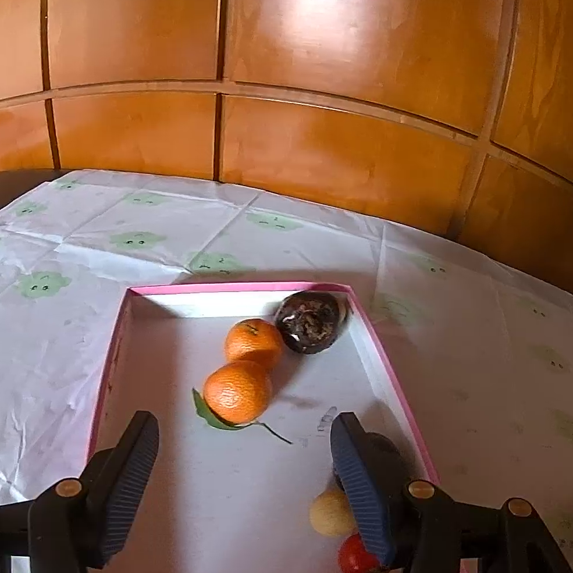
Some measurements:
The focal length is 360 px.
Operator: Using top-left origin pixel coordinates, which of the small yellow fruit seen at (331, 514) or the dark wrinkled fruit seen at (309, 317) has the maximum vertical coordinate?
Robot: the small yellow fruit
Operator: Would `dist(the dark wrinkled fruit seen at (309, 317)) > dist(the small yellow fruit seen at (331, 514))` evaluate to true, with dist measured from the camera?
Robot: yes
